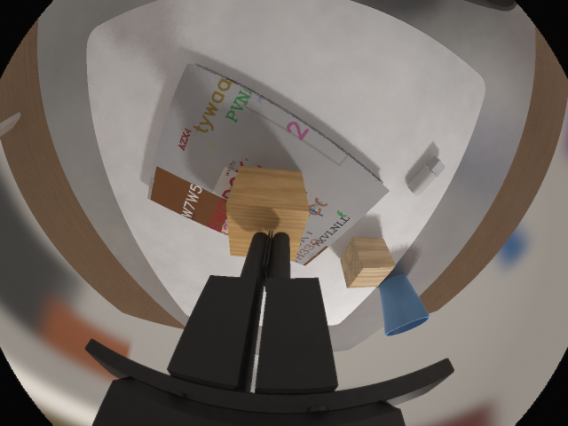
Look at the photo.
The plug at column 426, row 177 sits 157 mm from the camera.
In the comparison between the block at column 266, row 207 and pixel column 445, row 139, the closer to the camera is the block at column 266, row 207.
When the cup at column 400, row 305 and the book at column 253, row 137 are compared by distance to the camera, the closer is the book.
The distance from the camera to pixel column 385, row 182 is 178 mm.
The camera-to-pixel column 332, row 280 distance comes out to 293 mm.
